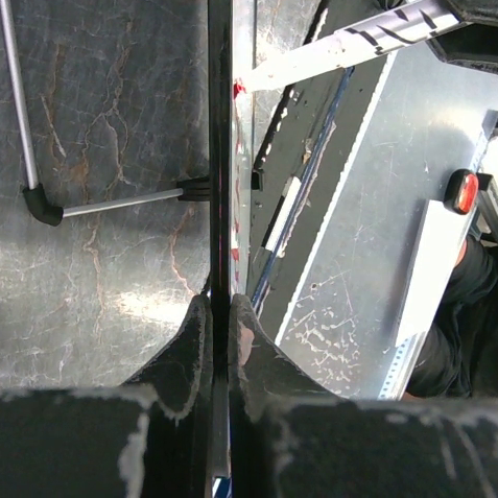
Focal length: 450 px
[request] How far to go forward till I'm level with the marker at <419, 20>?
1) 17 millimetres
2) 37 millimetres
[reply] 2
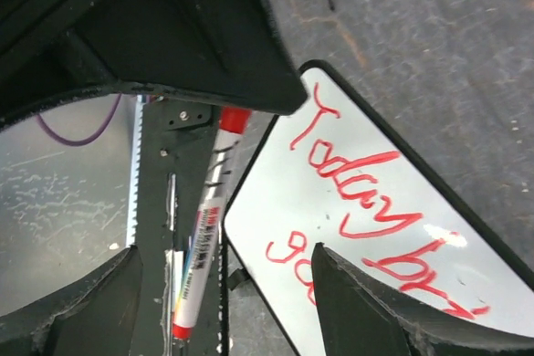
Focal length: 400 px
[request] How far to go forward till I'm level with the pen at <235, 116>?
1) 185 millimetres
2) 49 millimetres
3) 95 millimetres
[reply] 2
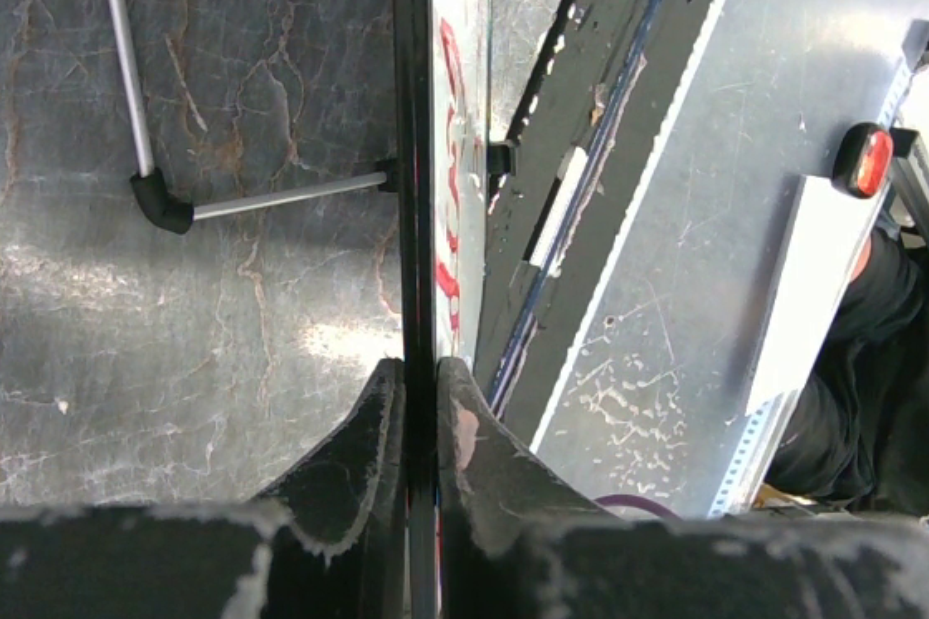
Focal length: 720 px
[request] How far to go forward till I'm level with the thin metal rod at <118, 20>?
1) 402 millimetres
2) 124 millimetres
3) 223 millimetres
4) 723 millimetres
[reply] 2
